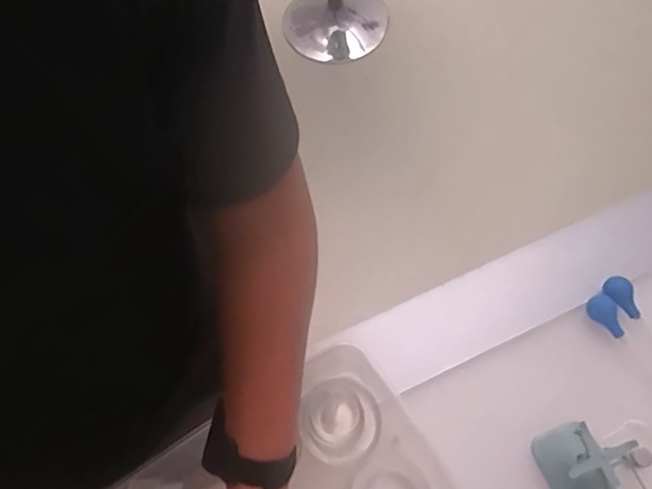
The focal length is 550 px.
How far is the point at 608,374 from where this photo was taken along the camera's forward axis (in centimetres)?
65.3

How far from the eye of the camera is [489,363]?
0.679m

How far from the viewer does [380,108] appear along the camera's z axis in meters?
2.258

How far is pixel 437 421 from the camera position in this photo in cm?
65.2

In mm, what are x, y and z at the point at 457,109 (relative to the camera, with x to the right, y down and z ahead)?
(499, -516, 2085)

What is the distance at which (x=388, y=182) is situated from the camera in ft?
7.905

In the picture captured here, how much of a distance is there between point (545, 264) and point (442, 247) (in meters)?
1.682

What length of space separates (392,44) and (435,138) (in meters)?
0.407

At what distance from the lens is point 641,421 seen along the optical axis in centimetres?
63.0

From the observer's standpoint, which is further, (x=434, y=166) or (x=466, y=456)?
(x=434, y=166)

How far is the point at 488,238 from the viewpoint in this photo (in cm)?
235.2

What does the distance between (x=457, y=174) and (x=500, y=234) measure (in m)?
0.308

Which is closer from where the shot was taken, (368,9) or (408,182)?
(368,9)

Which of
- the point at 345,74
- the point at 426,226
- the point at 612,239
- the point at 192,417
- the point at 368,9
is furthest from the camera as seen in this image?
the point at 426,226

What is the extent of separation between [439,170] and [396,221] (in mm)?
307

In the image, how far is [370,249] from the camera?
2510 millimetres

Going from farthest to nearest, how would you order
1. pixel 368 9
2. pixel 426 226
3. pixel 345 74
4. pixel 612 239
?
1. pixel 426 226
2. pixel 345 74
3. pixel 368 9
4. pixel 612 239

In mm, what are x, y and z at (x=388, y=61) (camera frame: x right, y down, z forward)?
(243, -707, 2116)

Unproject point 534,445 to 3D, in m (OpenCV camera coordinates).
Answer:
(0.238, 0.230, 0.626)

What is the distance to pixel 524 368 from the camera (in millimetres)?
676

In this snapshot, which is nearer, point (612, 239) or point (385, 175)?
point (612, 239)

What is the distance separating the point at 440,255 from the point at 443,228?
121 mm

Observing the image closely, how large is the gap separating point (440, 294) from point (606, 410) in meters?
0.234
